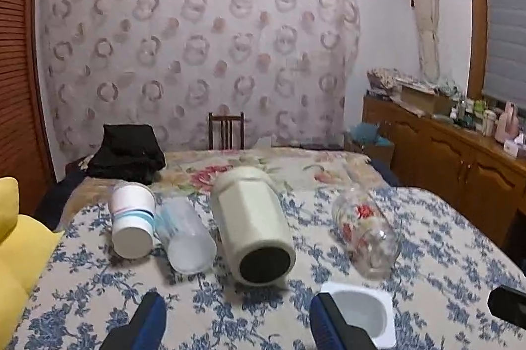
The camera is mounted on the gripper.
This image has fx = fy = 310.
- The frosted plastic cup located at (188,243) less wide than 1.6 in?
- no
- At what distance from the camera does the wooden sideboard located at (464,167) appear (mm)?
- 1235 mm
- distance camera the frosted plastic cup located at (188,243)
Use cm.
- 32.6 cm
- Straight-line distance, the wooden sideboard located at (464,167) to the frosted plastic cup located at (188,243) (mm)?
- 1535 mm
